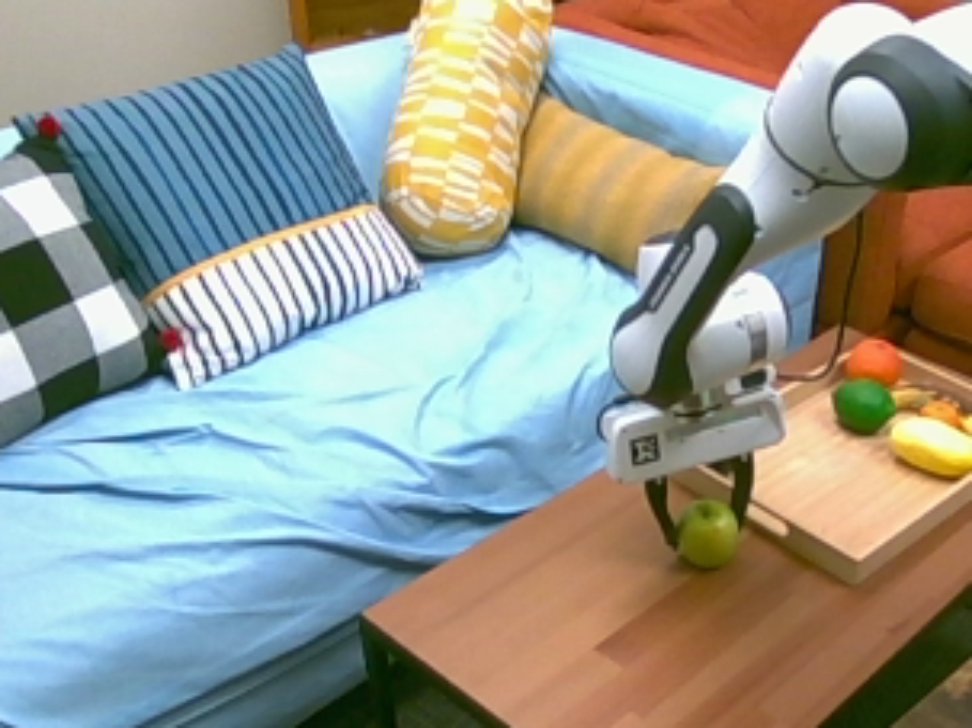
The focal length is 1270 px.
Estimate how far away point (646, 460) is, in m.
1.34
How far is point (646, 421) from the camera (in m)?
1.32
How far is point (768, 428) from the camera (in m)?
1.37
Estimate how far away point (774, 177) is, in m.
1.01
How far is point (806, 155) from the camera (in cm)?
98.7
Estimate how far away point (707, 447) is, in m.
1.35
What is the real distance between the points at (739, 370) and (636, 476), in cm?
20.0
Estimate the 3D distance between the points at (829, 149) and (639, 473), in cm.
46.6
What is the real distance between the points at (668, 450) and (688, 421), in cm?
4.0
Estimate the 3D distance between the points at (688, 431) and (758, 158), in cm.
38.4
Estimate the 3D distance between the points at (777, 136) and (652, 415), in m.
0.39
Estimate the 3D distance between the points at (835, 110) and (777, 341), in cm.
29.7
